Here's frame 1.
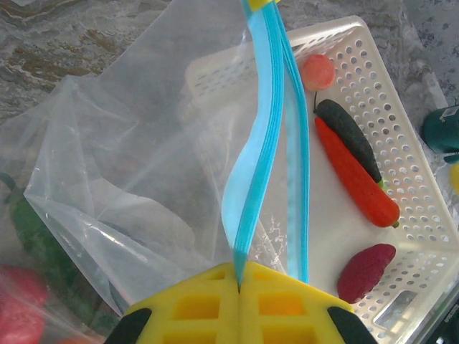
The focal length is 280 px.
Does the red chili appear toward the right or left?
Right
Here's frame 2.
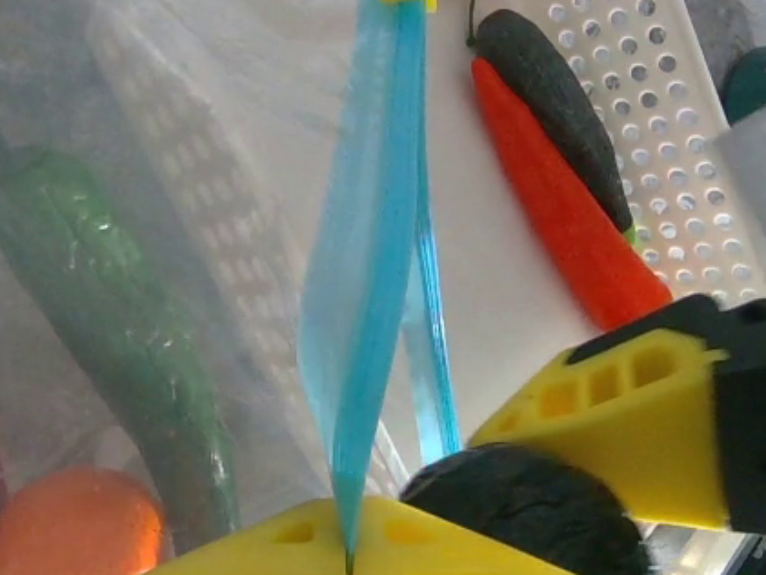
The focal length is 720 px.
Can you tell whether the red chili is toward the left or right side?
Right
